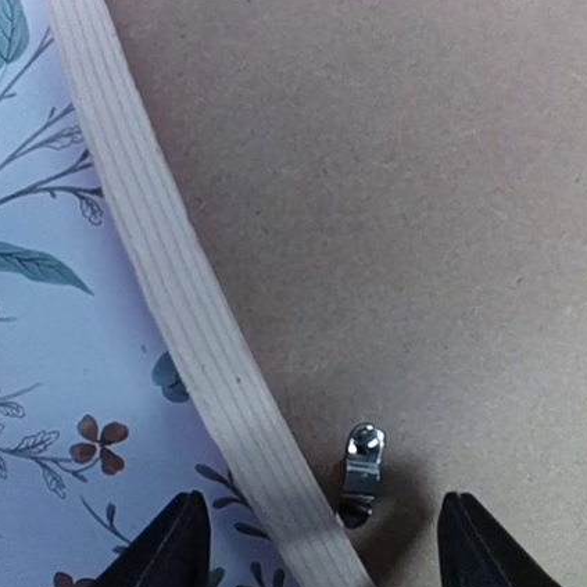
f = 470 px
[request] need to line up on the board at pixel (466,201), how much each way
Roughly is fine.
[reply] 4 cm right and 5 cm up.
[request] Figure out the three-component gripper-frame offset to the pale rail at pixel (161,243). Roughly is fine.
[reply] About 3 cm left, 5 cm up and 2 cm forward.
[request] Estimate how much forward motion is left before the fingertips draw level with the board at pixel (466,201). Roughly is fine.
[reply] I'd say 5 cm.
